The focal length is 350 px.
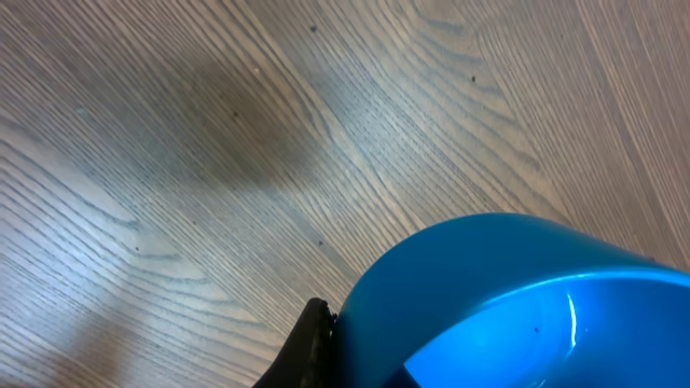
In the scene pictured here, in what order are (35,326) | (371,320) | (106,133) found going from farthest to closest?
1. (35,326)
2. (106,133)
3. (371,320)

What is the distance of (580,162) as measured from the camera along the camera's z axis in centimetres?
32.8

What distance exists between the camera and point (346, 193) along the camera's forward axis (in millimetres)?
285

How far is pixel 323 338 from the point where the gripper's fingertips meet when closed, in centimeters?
2.3

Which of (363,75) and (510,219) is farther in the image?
(363,75)

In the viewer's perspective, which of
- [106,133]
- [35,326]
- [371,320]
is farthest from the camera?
[35,326]

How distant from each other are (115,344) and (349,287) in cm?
19.7

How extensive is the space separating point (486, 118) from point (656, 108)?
0.589 ft

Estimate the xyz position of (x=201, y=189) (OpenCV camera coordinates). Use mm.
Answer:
(-108, -4, 260)

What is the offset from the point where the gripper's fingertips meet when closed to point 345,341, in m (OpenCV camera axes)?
(0.001, -0.004, -0.025)

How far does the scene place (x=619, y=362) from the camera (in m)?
0.091

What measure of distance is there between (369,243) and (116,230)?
19.5cm

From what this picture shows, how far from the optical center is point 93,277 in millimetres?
262

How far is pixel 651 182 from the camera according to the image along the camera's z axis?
0.355 metres

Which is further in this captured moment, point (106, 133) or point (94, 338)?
point (94, 338)

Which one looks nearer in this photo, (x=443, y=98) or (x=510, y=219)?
(x=510, y=219)

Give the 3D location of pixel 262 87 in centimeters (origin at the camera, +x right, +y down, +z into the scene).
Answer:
(-5.9, -7.6, 24.8)

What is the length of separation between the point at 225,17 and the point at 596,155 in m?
0.342

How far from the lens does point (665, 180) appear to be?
0.358m

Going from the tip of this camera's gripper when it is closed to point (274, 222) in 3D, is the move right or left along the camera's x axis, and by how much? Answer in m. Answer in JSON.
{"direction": "left", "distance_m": 0.056}

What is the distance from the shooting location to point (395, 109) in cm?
27.4

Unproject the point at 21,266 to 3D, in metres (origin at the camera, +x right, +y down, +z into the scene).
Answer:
(-0.233, 0.051, 0.248)

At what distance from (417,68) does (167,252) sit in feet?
0.784

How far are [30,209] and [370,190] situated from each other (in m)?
0.243

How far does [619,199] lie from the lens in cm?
35.2

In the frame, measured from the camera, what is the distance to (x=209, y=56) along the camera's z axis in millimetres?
235

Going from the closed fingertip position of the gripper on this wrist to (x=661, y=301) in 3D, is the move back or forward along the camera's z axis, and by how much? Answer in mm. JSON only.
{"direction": "back", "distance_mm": 18}
